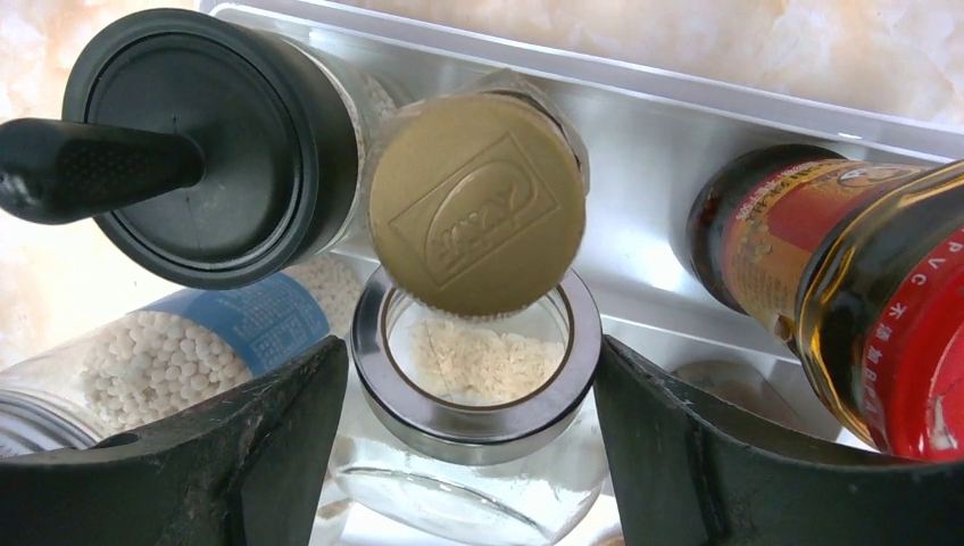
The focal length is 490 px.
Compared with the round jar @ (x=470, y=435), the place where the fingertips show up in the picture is higher.
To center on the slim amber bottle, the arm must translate right.
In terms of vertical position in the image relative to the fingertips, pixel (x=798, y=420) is further down.
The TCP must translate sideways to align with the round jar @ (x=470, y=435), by 0.1 centimetres to the right.
